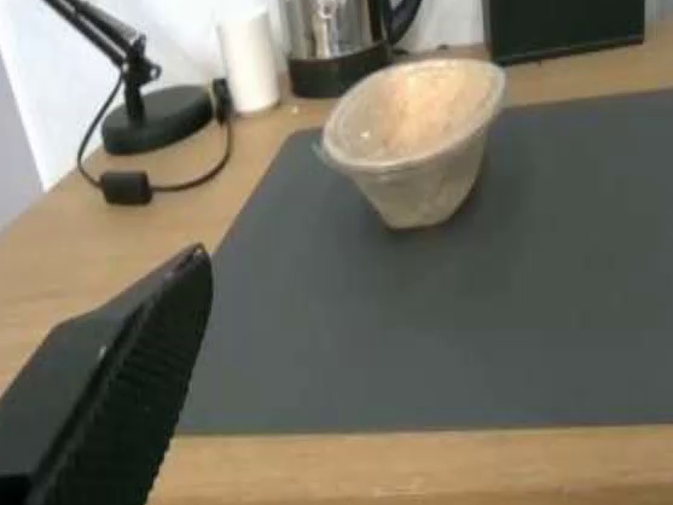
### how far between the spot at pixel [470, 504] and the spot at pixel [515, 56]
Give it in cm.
approx 57.8 cm

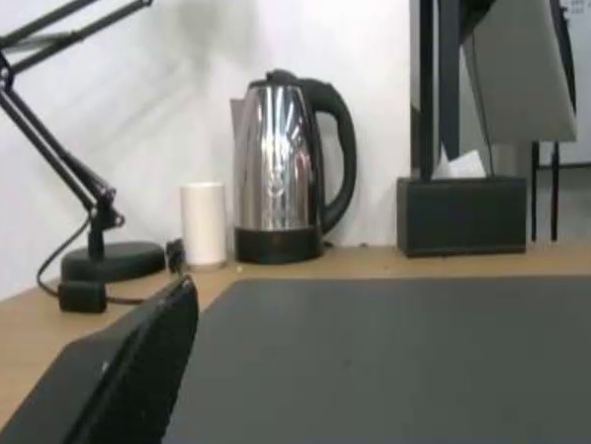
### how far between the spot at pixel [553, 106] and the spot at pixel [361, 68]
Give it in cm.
approx 124.0 cm

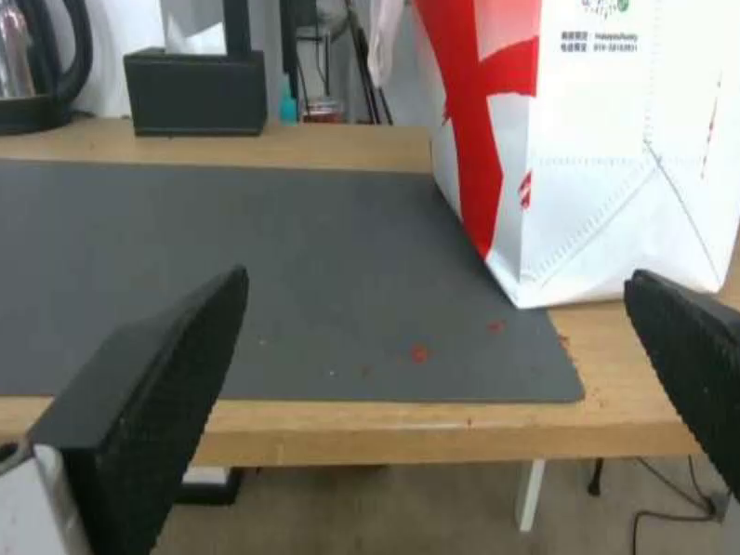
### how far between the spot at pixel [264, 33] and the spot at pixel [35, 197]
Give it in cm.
approx 86.7 cm

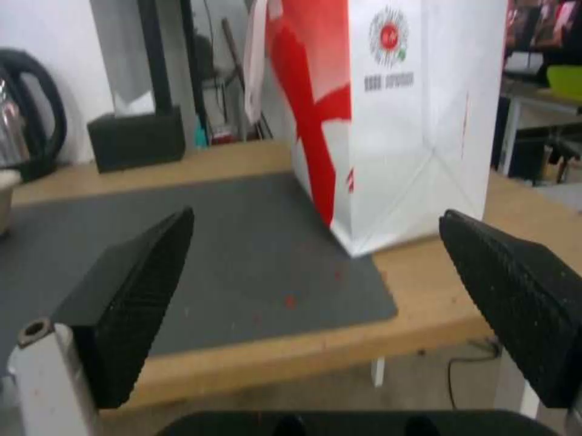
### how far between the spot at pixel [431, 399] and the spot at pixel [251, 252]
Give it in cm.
approx 109.3 cm

